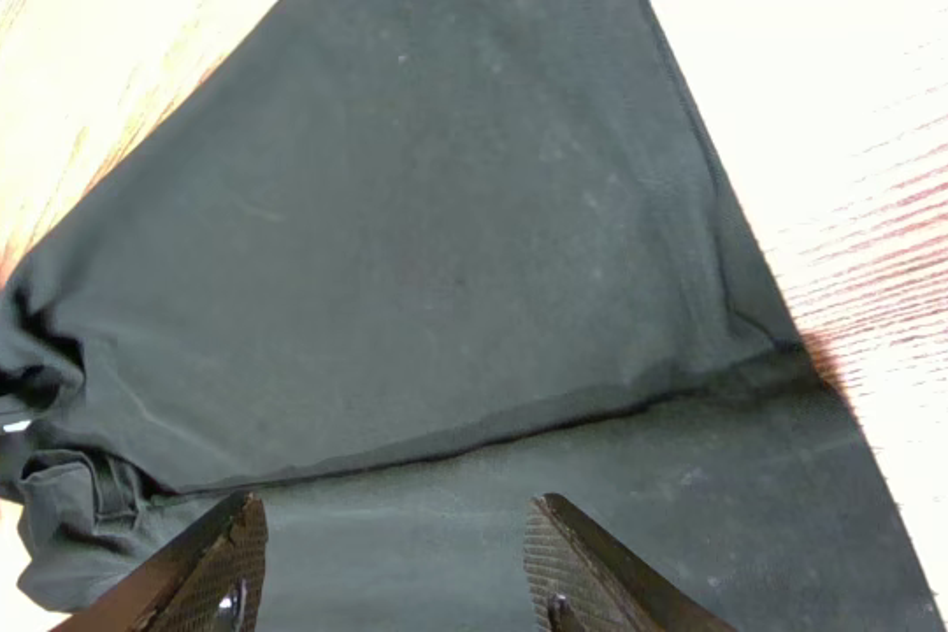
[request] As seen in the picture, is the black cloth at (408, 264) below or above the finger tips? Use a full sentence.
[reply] In the picture, the black cloth at (408, 264) is above the finger tips.
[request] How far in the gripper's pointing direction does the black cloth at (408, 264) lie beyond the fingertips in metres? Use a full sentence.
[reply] Projected onto the approach axis, the distance from the fingertips to the black cloth at (408, 264) comes to 0.167 metres.
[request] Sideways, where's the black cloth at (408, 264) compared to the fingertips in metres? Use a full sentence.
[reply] The TCP must translate sideways to align with the black cloth at (408, 264), by 0.005 metres right.
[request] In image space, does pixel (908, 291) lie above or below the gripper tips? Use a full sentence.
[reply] In the picture, pixel (908, 291) is above the gripper tips.
